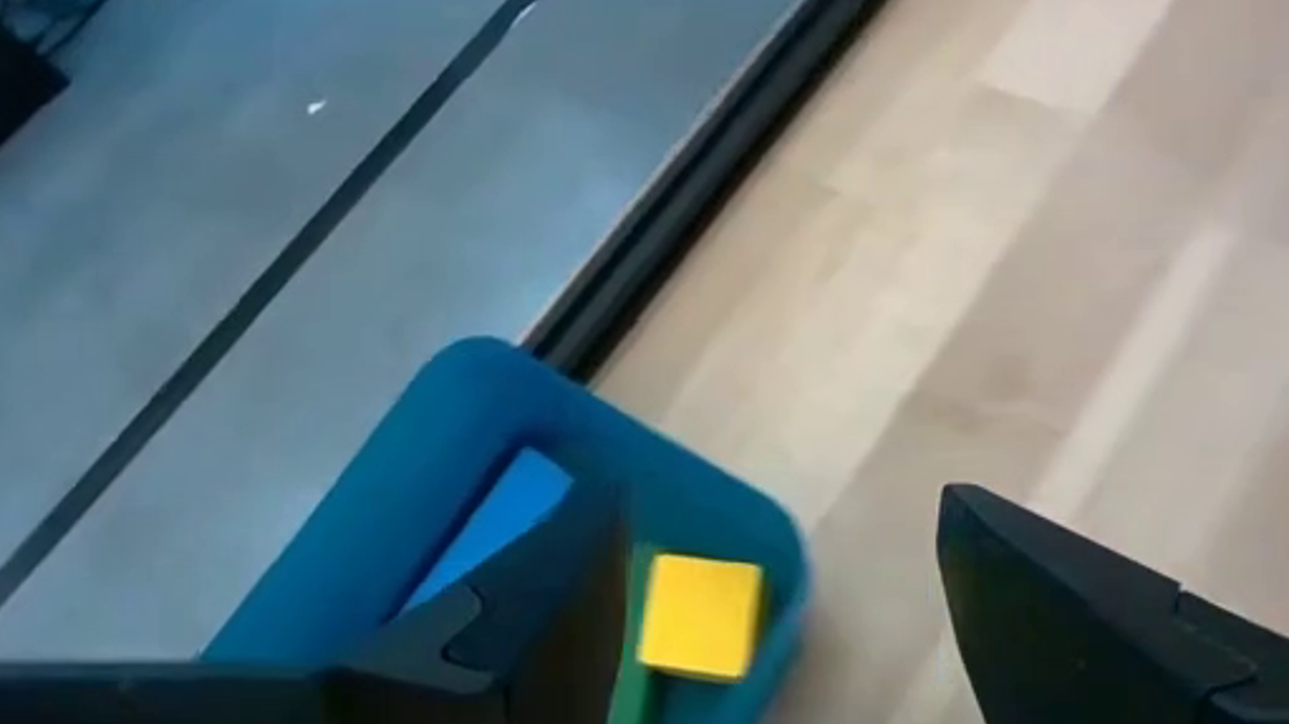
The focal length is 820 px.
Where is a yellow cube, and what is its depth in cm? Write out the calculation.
Pixel: (702, 596)
Endpoints: (693, 678), (710, 560)
Size in the image = √((710 - 693)² + (678 - 560)²) = 119 px
True size ≈ 3.1 cm
Distance from the camera = focal length · true size / size in the image = 820 · 3.1 / 119 = 21.4 cm
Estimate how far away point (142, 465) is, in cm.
145.0
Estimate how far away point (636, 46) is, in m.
1.588
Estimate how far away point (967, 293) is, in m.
0.275
